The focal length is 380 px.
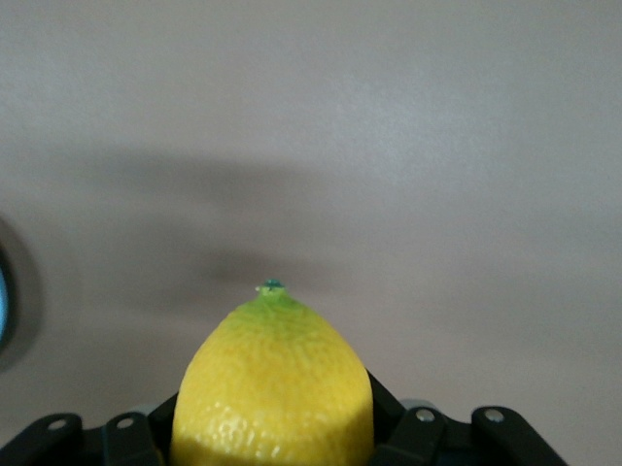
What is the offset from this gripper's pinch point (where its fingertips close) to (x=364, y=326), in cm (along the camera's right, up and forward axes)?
(6.0, -2.8, 19.2)

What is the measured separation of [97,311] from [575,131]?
1.510ft

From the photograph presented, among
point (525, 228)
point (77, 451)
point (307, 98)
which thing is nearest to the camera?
point (77, 451)

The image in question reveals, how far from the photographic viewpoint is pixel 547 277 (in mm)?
345

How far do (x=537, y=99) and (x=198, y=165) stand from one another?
0.963ft

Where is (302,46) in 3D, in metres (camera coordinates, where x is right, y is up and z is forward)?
(-0.009, 0.154, 0.306)

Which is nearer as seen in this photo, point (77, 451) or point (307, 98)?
point (77, 451)

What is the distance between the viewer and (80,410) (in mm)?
378

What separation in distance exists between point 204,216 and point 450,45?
253mm

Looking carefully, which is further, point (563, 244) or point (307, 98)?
point (563, 244)

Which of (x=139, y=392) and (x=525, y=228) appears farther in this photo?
(x=139, y=392)

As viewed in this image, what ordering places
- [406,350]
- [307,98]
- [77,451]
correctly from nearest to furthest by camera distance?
1. [77,451]
2. [307,98]
3. [406,350]

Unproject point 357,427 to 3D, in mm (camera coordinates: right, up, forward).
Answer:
(11, -50, 98)

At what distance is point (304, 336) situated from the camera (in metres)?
0.106

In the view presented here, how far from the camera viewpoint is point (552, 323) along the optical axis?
35.4cm

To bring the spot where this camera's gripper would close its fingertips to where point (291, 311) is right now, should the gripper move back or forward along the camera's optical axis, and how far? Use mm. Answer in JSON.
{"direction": "back", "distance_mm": 49}

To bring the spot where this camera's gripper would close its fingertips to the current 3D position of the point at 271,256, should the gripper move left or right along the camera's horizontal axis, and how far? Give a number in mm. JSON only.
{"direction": "left", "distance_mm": 27}

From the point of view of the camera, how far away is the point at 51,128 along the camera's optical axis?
0.321 meters

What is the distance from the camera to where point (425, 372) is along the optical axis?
1.200 feet

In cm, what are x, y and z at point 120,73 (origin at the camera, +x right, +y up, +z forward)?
(-16.2, 13.5, 31.1)

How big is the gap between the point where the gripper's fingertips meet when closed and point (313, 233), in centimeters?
18.5

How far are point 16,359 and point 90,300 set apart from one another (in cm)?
10.3

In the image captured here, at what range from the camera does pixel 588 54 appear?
305 mm

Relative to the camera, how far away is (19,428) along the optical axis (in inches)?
15.08

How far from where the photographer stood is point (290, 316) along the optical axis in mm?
112

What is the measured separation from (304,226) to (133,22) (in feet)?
0.718

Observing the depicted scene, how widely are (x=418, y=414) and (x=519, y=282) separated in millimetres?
289
